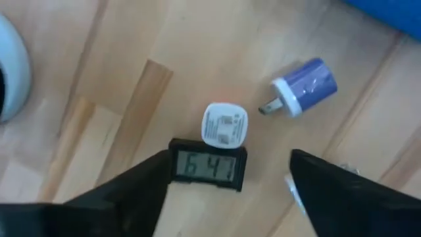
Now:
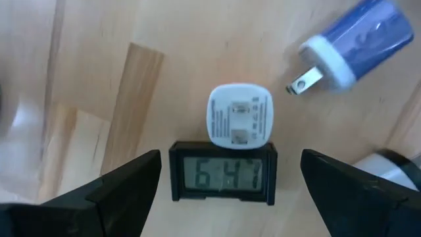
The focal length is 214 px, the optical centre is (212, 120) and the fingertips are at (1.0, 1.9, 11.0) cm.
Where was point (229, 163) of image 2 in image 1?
[212, 158]
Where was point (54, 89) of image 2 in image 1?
[80, 83]
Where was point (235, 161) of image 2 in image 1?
[216, 157]
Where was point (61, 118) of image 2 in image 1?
[81, 108]
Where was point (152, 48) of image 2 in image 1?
[165, 65]
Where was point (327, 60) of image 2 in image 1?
[286, 96]
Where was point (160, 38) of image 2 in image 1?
[171, 59]
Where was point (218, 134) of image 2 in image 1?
[208, 136]
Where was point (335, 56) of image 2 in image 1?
[290, 95]
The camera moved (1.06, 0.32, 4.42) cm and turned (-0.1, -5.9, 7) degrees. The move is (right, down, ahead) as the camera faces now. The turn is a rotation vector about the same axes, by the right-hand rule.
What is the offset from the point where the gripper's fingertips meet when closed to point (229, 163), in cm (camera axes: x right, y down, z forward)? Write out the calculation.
Same point in image 1: (212, 158)
Lens distortion: small, but there's too little parallax to triangulate reliably
Depth by eye ≈ 12.1 cm
Right of the camera = (x - centre x) * depth / focal length = (229 - 212) * 12.1 / 214 = 1.0 cm
Down from the camera = (y - centre y) * depth / focal length = (163 - 120) * 12.1 / 214 = 2.4 cm
From the fingertips = (right, down, depth) - fingertips = (1.0, 2.4, 12.1) - (1.0, 1.9, 11.0) = (0.0, 0.5, 1.1) cm
Is that point where the fingertips would close? maybe
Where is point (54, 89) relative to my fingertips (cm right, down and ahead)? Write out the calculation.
Same point in image 1: (80, 83)
Lens distortion: small
Corrected for the turn = (80, 83) rotated by (0.1, 5.9, -7) degrees = (105, 99)
Disparity in x = 105 - 54 = 51 px
Pixels from centre = 105 - 212 = -107 px
Depth = (focal length * move right - pixels from centre * move ahead) / disparity = (214 * 1.06 - (-107) * 4.42) / 51 = (226.84 - (-472.94)) / 51 = 699.78 / 51 = 13.7 cm
Right of the camera = (x - centre x) * depth / focal length = (54 - 212) * 13.7 / 214 = -10.1 cm
Down from the camera = (y - centre y) * depth / focal length = (89 - 120) * 13.7 / 214 = -2.0 cm
From the fingertips = (right, down, depth) - fingertips = (-10.1, -2.0, 13.7) - (1.0, 1.9, 11.0) = (-11.1, -3.9, 2.7) cm
Is that point where the fingertips would close? no
